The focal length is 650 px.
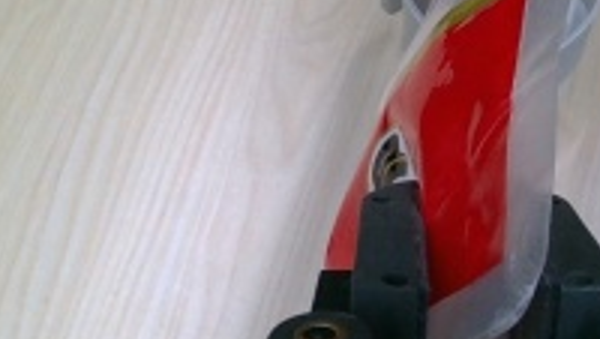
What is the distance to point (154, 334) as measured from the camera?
344 millimetres

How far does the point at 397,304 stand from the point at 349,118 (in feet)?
0.97

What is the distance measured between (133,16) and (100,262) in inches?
6.11

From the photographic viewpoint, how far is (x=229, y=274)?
1.148 ft

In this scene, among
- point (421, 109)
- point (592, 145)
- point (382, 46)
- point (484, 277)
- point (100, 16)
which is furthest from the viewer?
point (100, 16)

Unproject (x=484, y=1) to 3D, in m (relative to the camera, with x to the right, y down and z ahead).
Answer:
(0.029, -0.026, 0.100)

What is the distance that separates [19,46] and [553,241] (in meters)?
0.41

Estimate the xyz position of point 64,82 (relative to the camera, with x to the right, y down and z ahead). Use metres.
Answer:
(-0.134, -0.049, 0.416)

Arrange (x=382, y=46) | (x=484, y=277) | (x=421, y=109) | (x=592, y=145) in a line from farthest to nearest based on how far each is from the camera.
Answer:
(x=382, y=46), (x=592, y=145), (x=421, y=109), (x=484, y=277)

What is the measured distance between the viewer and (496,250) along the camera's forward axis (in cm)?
8.9

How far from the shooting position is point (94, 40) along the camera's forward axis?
0.43 m

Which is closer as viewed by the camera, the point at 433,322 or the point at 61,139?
the point at 433,322

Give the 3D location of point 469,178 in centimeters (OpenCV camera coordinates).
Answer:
(2.6, 0.1, 9.6)

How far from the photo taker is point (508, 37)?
0.306ft

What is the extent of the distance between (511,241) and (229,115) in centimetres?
31.2

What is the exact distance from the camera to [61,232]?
0.38 m

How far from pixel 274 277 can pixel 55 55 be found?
196 millimetres

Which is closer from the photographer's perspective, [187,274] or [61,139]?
[187,274]

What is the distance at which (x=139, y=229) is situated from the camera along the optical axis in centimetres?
37.0

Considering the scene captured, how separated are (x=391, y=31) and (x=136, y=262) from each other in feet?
0.64

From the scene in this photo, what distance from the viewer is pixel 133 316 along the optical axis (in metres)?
0.35

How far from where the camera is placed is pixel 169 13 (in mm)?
425

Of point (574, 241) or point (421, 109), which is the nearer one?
point (574, 241)
